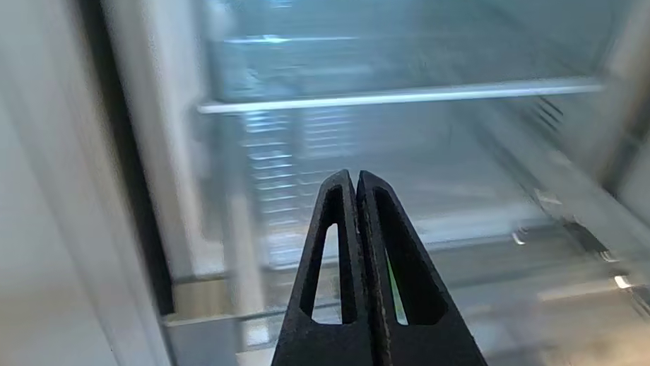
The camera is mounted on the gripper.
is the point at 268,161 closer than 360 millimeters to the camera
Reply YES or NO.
NO
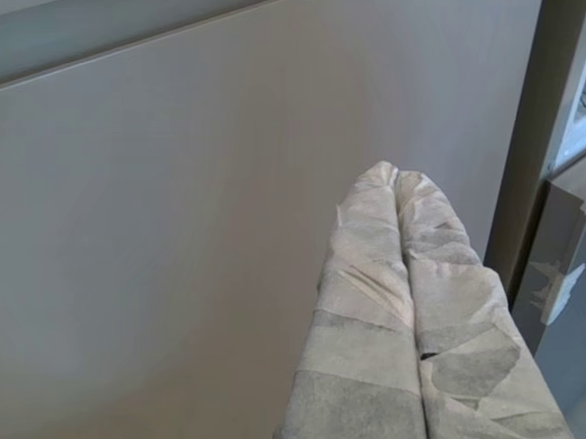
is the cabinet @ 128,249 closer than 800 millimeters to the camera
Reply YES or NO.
YES
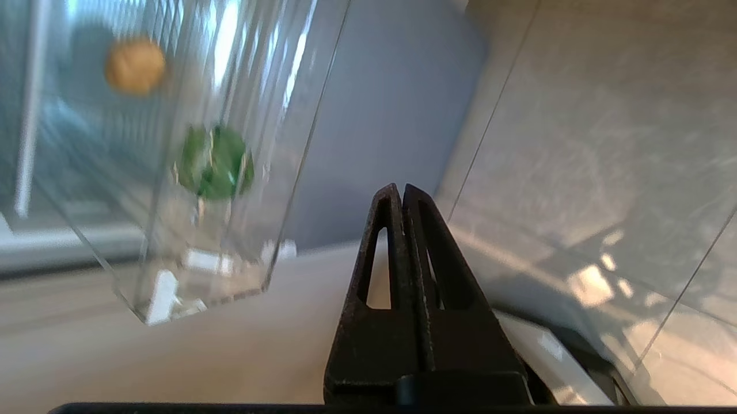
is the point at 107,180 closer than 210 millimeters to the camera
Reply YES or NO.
NO
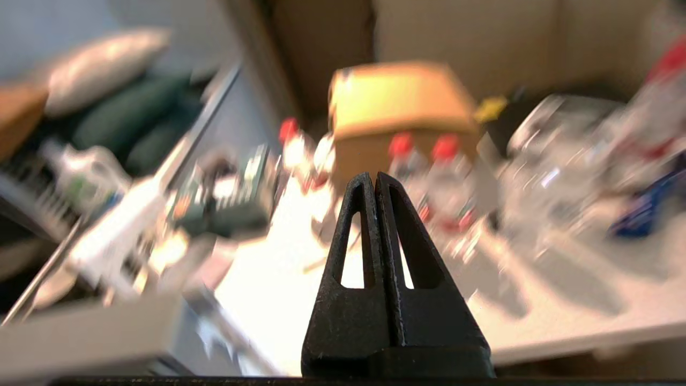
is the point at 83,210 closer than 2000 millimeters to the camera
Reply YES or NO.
YES
